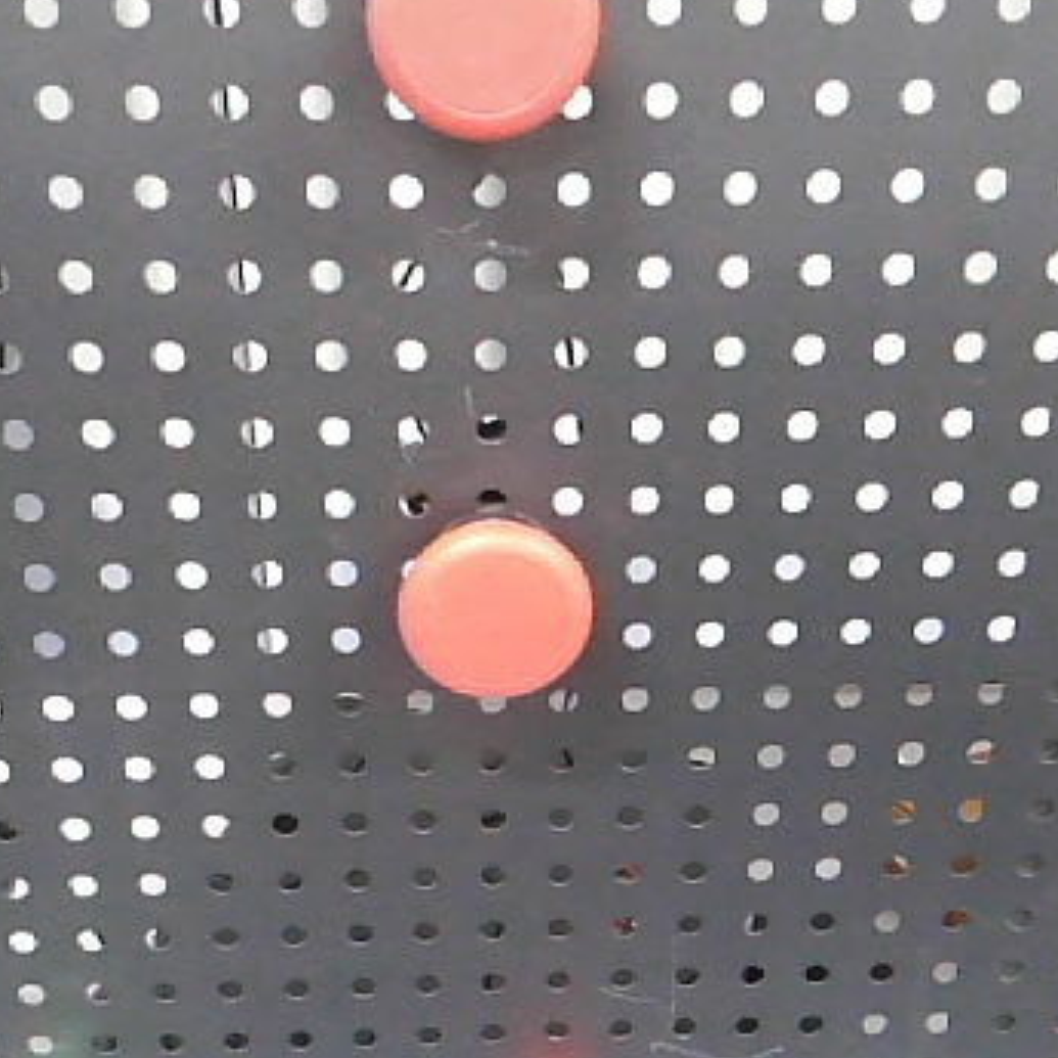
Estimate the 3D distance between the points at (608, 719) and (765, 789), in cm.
4.1
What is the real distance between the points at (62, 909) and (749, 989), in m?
0.166
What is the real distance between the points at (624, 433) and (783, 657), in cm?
6.3
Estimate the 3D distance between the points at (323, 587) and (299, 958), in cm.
9.8
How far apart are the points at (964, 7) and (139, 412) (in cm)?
17.3
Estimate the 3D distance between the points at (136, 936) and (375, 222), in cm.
17.8
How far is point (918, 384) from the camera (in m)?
0.303
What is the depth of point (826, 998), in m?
0.373
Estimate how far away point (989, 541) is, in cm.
32.0
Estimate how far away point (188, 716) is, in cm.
33.1
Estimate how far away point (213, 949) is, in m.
0.360
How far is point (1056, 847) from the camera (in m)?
0.358
